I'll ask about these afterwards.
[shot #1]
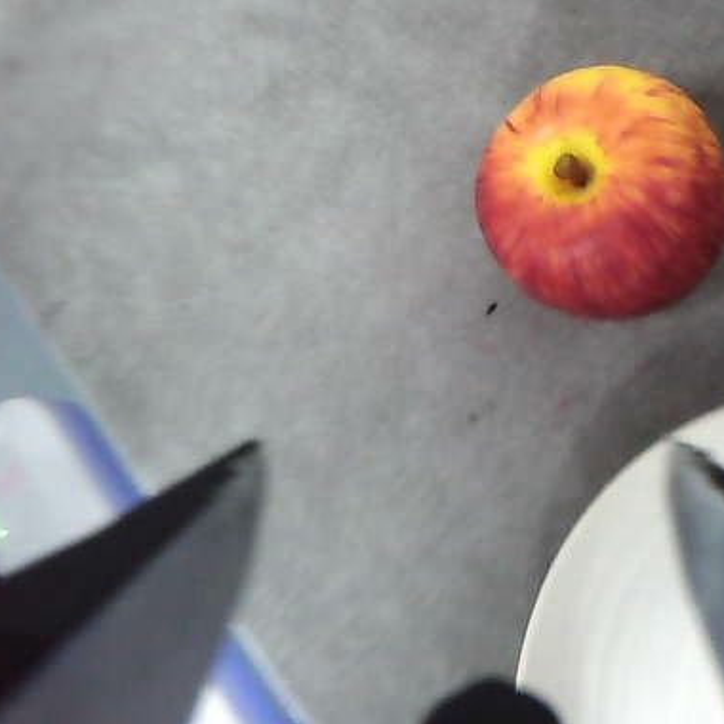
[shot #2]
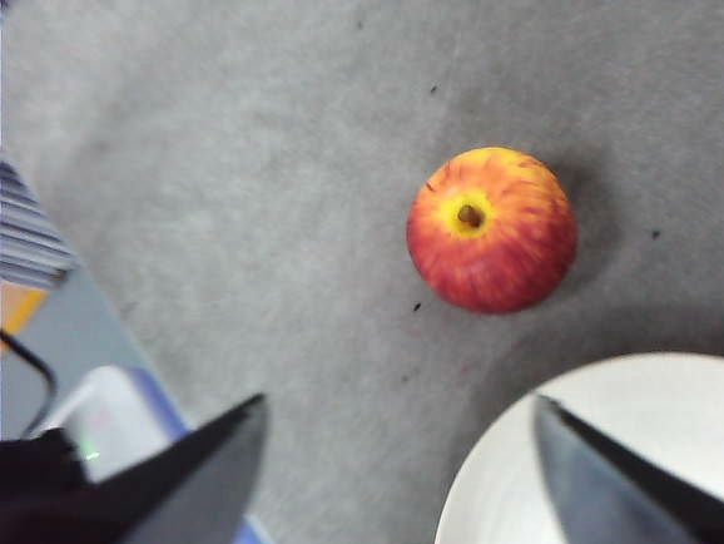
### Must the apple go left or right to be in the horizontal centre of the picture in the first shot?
left

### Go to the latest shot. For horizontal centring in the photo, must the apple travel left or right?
left

